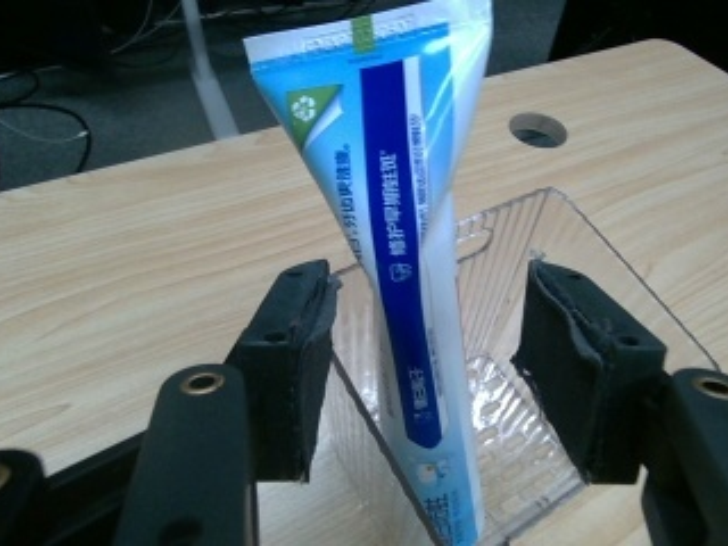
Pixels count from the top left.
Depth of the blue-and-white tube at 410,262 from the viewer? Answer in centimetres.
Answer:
About 11.9 centimetres
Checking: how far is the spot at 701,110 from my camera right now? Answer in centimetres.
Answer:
About 43.8 centimetres
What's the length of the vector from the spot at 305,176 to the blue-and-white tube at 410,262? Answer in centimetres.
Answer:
About 25.6 centimetres
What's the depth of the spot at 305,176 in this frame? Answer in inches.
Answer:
About 14.2 inches
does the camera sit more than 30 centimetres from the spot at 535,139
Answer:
Yes
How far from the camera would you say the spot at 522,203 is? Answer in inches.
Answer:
About 7.3 inches
